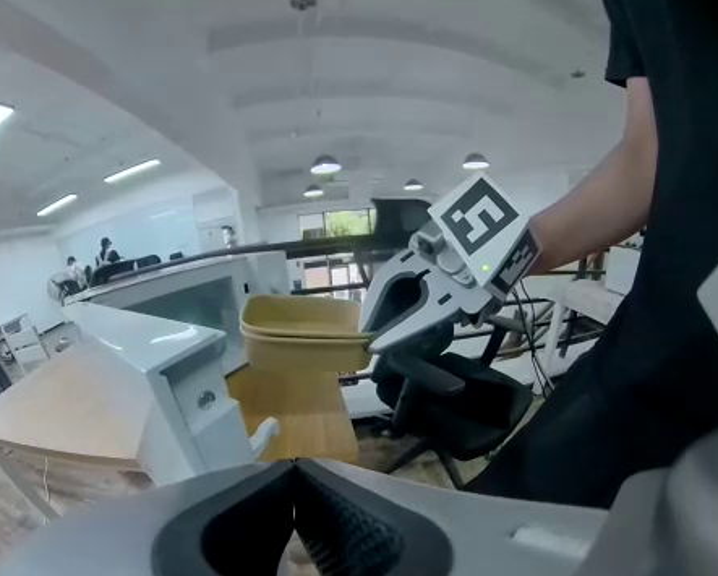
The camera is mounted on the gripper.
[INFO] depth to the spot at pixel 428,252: 25 cm.
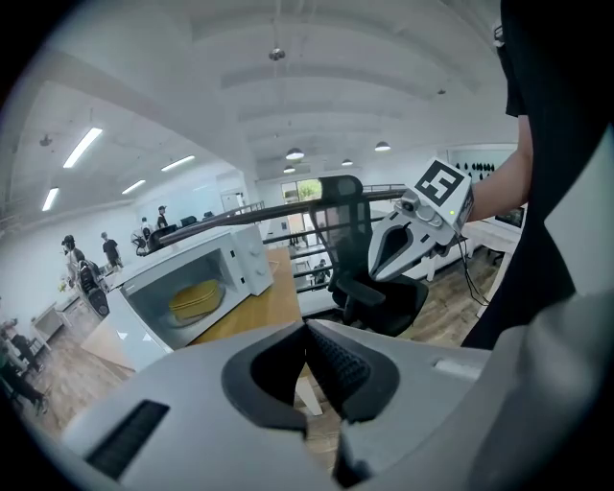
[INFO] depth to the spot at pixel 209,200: 410 cm.
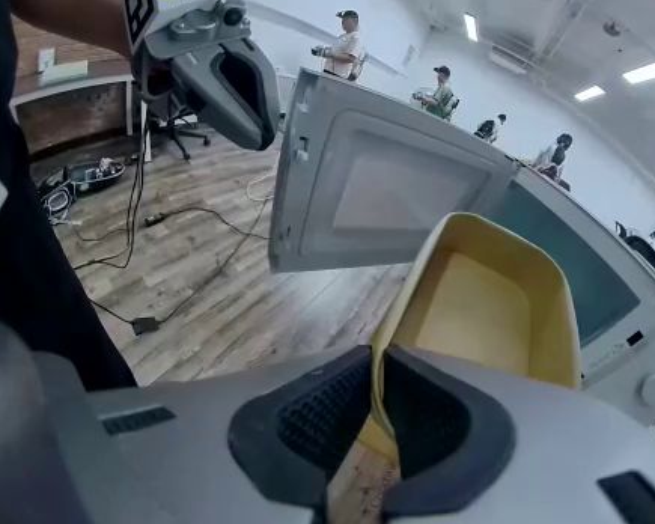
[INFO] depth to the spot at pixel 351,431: 10 cm.
